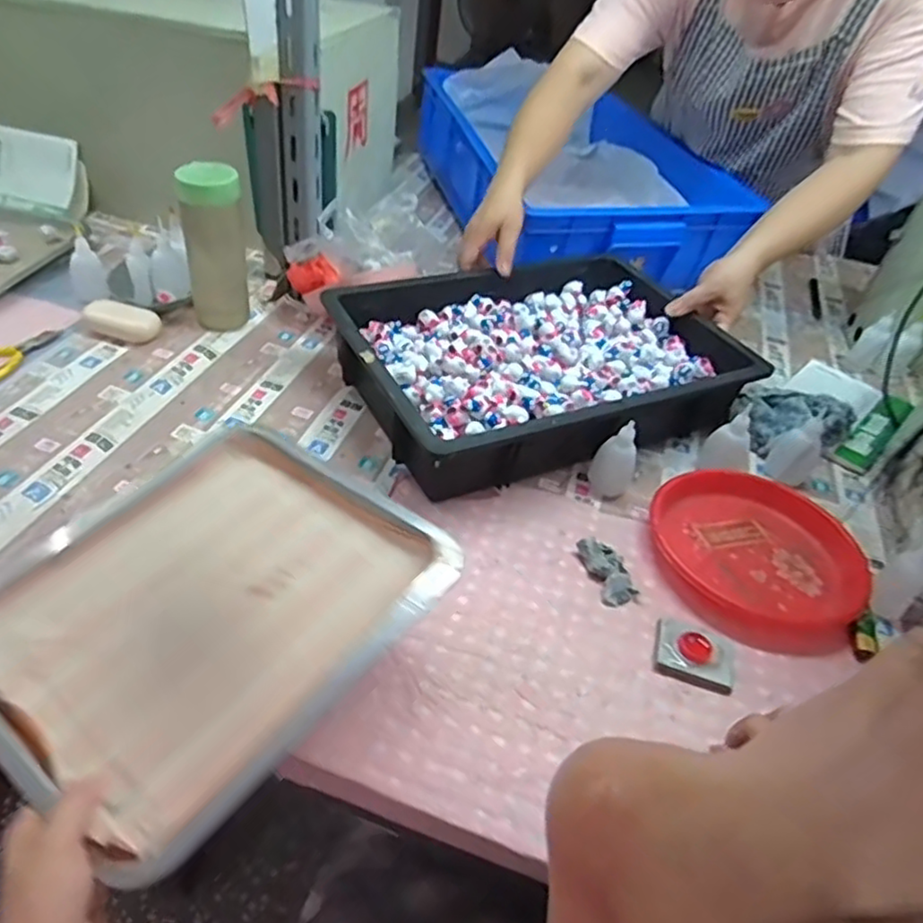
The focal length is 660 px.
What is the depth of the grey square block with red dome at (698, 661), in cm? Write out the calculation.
Endpoints: (654, 642), (733, 668)
Physical size: about 7.2 cm
Apparent size = sqrt((733 - 654)^2 + (668 - 642)^2) = 83 px
Depth = focal length * physical size / apparent size = 660 * 7.2 / 83 = 57.3 cm
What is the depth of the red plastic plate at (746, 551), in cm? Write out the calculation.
Endpoints: (650, 501), (867, 608)
Physical size: about 24.0 cm
Apparent size = sqrt((867 - 650)^2 + (608 - 501)^2) = 242 px
Depth = focal length * physical size / apparent size = 660 * 24.0 / 242 = 65.5 cm
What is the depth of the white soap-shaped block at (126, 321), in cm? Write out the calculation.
Endpoints: (82, 310), (159, 332)
Physical size: about 9.9 cm
Apparent size = sqrt((159 - 82)^2 + (332 - 310)^2) = 80 px
Depth = focal length * physical size / apparent size = 660 * 9.9 / 80 = 81.7 cm
